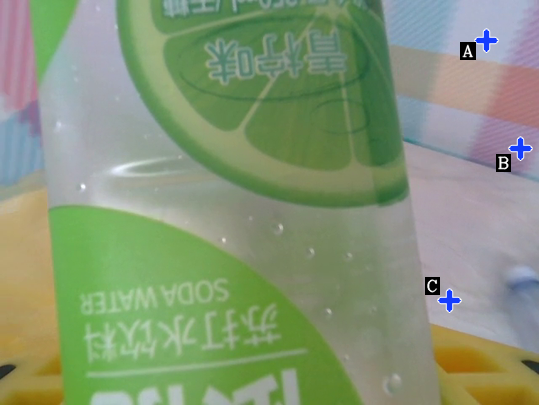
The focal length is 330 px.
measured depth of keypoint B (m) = 0.522
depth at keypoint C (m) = 0.435
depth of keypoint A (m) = 0.450
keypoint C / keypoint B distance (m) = 0.285
